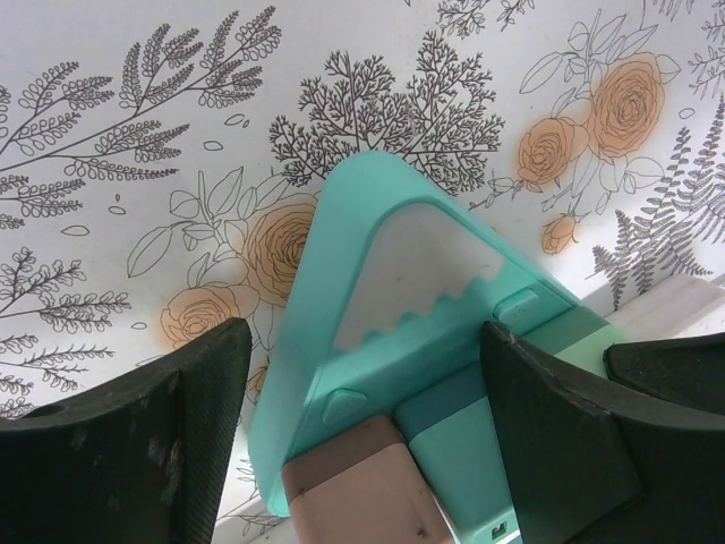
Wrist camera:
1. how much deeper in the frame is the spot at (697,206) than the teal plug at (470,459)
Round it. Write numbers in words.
nine centimetres
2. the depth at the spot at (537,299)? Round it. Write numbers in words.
fifteen centimetres
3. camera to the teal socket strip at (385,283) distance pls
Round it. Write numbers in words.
twelve centimetres
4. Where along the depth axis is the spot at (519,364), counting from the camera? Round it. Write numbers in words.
eleven centimetres
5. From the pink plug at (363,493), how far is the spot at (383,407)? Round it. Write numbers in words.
three centimetres
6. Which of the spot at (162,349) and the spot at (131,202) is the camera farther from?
the spot at (162,349)
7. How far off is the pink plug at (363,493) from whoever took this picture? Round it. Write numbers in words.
thirteen centimetres
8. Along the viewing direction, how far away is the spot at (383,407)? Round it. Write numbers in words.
fifteen centimetres
